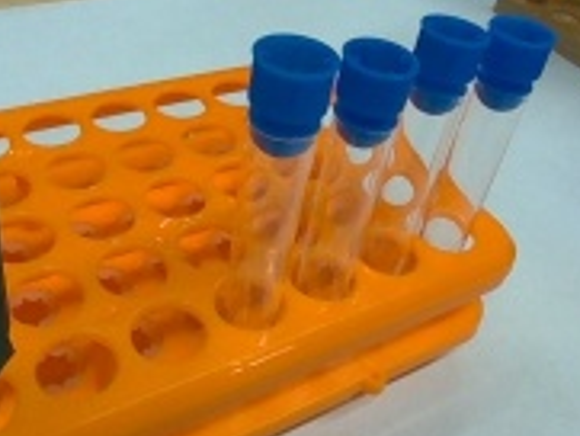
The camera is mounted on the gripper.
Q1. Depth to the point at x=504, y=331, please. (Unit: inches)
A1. Depth: 9.8in.

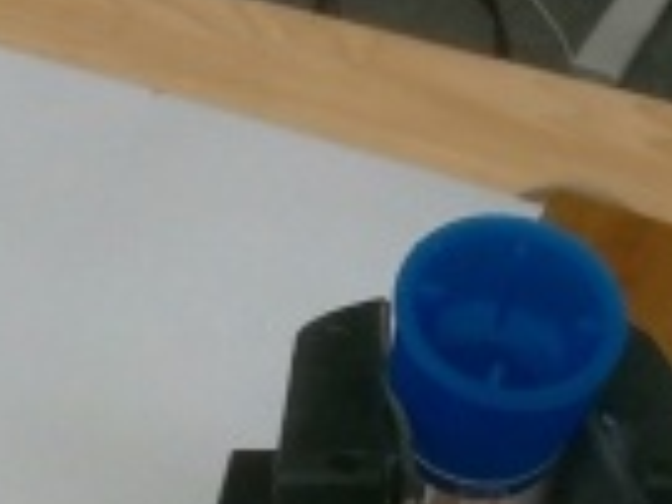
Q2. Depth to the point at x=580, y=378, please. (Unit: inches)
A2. Depth: 3.3in.

